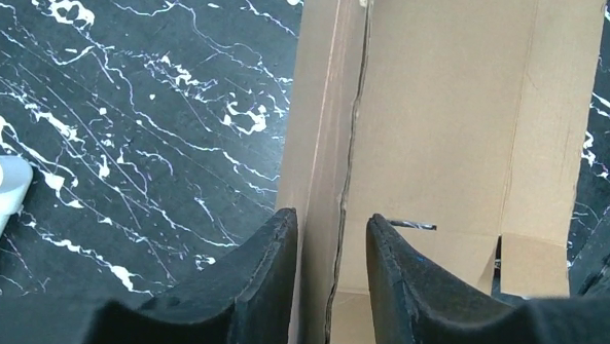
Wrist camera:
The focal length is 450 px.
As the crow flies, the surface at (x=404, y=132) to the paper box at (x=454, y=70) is 7.4 centimeters.
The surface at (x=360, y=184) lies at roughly 40.7 centimeters from the camera.
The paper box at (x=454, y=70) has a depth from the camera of 40.0 centimeters.
